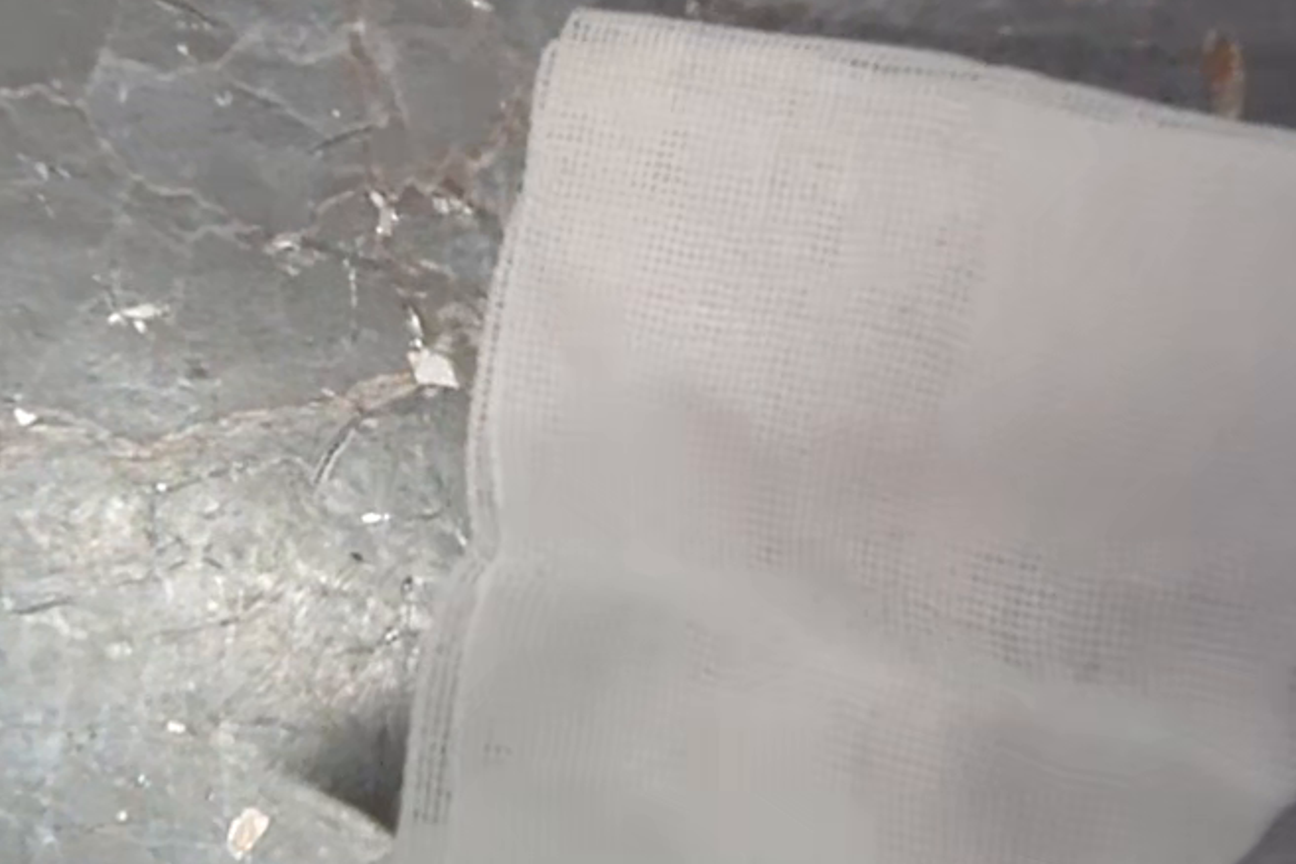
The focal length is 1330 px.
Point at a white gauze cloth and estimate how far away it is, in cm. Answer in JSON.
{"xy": [918, 462], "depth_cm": 12.5}
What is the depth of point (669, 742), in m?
0.133
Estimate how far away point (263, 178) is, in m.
0.140
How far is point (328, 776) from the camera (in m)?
0.147
